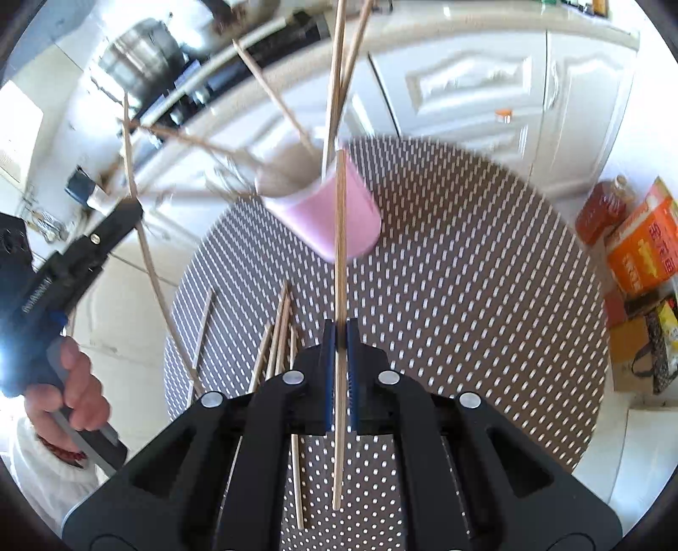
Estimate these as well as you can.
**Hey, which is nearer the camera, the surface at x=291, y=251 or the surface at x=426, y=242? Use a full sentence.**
Out of the surface at x=291, y=251 and the surface at x=426, y=242, closest to the camera is the surface at x=426, y=242.

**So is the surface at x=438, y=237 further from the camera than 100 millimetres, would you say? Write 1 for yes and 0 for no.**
1

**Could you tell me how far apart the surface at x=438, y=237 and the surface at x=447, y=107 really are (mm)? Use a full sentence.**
The distance of the surface at x=438, y=237 from the surface at x=447, y=107 is about 395 millimetres.

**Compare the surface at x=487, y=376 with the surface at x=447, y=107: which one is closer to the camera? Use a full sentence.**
Between the surface at x=487, y=376 and the surface at x=447, y=107, the one more in the foreground is the surface at x=487, y=376.

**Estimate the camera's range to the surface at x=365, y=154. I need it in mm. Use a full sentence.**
The distance between the lens and the surface at x=365, y=154 is 304 millimetres.

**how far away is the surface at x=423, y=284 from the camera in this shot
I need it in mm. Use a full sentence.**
The distance between the camera and the surface at x=423, y=284 comes out to 214 millimetres.

